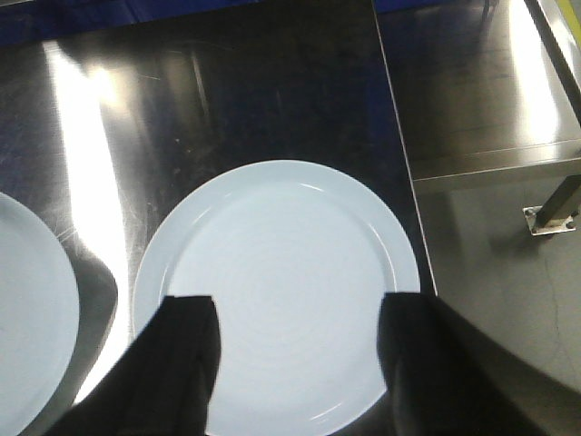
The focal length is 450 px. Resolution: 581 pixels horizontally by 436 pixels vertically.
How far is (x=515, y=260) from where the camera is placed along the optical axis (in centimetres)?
109.1

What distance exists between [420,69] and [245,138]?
0.680 metres

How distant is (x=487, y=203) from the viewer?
117.5cm

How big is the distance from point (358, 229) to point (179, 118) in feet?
0.620

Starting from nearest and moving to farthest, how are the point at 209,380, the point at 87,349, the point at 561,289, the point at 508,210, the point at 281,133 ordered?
1. the point at 209,380
2. the point at 87,349
3. the point at 281,133
4. the point at 561,289
5. the point at 508,210

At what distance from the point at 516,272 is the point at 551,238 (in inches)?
4.94

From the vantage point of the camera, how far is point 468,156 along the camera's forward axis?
2.647ft

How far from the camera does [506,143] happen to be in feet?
2.649

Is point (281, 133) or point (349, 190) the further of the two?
point (281, 133)

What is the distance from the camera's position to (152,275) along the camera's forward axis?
0.309 m

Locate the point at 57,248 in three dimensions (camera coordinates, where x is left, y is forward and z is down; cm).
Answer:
(17.3, 33.9, 3.6)

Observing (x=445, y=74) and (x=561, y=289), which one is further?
(x=561, y=289)

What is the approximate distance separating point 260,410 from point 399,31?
93.0cm

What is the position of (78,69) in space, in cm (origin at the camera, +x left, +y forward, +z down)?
(20.7, 44.5, -12.9)

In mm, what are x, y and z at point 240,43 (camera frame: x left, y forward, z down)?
(47, 428, -149)

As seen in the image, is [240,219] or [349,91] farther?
[349,91]

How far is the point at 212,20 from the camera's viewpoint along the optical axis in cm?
44.9

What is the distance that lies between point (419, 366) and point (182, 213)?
264 mm

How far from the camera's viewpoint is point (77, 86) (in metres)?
0.433

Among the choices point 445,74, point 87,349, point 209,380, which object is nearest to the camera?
point 209,380

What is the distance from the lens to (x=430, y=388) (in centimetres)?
7.7

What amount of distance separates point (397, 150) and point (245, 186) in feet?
0.390

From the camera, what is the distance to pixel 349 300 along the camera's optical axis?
29.2 centimetres
